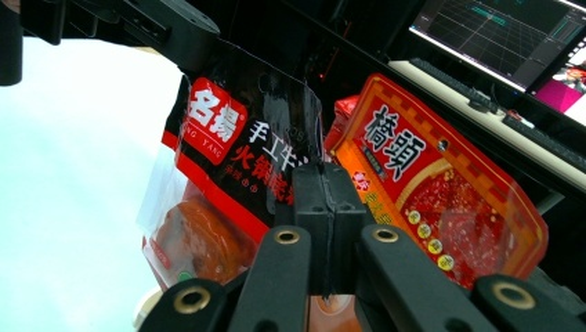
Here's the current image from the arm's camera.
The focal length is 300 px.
Determine the additional camera distance of pixel [547, 104] over pixel [507, 256].
[A] 24.0 centimetres
[B] 52.7 centimetres
[C] 115.8 centimetres
[C] 115.8 centimetres
Check if pixel [509, 141] is closer to camera than pixel [274, 32].
[A] No
[B] Yes
[B] Yes
pixel [380, 20] vs pixel [35, 58], which is further away
[A] pixel [35, 58]
[B] pixel [380, 20]
[B] pixel [380, 20]
How much distance separates the camera from pixel [371, 161]?
[A] 24.3 centimetres
[B] 16.3 centimetres
[A] 24.3 centimetres
